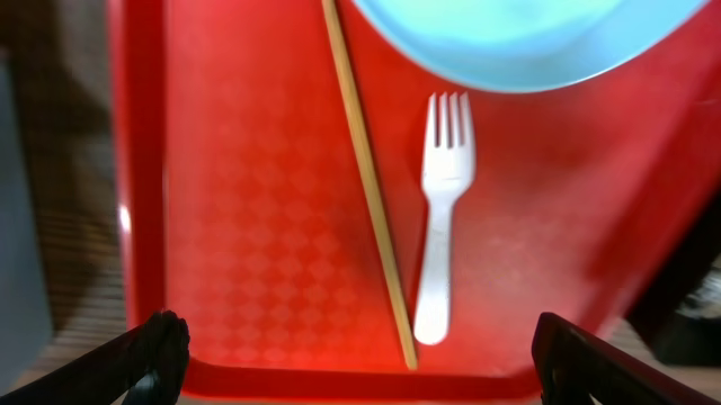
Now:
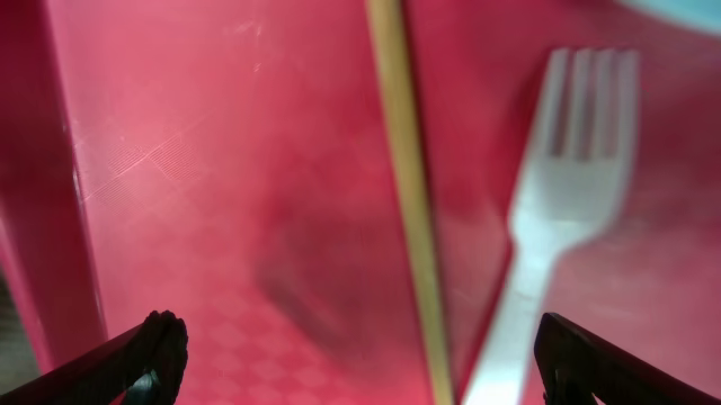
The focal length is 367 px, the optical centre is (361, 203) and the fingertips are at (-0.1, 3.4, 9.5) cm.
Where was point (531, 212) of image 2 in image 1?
[431, 177]
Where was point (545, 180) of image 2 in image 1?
[435, 160]
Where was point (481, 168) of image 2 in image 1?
[403, 158]
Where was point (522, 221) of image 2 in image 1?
[428, 184]
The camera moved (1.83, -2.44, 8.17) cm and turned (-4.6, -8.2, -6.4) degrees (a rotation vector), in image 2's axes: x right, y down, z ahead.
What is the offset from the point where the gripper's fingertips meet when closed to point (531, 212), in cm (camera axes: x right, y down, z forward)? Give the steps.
Same point in image 1: (431, 177)
Lens distortion: small
Without the rotation = (431, 177) rotated by (4.6, 8.2, 6.4) degrees = (492, 157)
Shift in y = 157 - 212 = -55 px
Pixels from centre = 157 - 203 = -46 px
Depth = (focal length * move down - pixels from centre * move ahead) / shift = (367 * (-2.44) - (-46) * 8.17) / (-55) = (-895.48 - (-375.82)) / (-55) = -519.66 / (-55) = 9.4 cm
Right of the camera = (x - centre x) * depth / focal length = (531 - 361) * 9.4 / 367 = 4.4 cm
Down from the camera = (y - centre y) * depth / focal length = (212 - 203) * 9.4 / 367 = 0.2 cm
Offset = (right, down, depth) - fingertips = (4.4, 0.2, 9.4) - (-0.1, 3.4, 9.5) = (4.5, -3.2, -0.1) cm
Between the fingers? no
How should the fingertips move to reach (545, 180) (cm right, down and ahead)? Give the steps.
Same point in image 1: (435, 160)
Lens distortion: small
Without the rotation = (435, 160) rotated by (4.6, 8.2, 6.4) degrees = (499, 139)
Shift in x = 499 - 545 = -46 px
Pixels from centre = 499 - 361 = 138 px
Depth = (focal length * move right - pixels from centre * move ahead) / shift = (367 * 1.83 - 138 * 8.17) / (-46) = (671.61 - 1127.46) / (-46) = -455.85 / (-46) = 9.9 cm
Right of the camera = (x - centre x) * depth / focal length = (545 - 361) * 9.9 / 367 = 5.0 cm
Down from the camera = (y - centre y) * depth / focal length = (180 - 203) * 9.9 / 367 = -0.6 cm
Offset = (right, down, depth) - fingertips = (5.0, -0.6, 9.9) - (-0.1, 3.4, 9.5) = (5.1, -4.0, 0.4) cm
Between the fingers? no
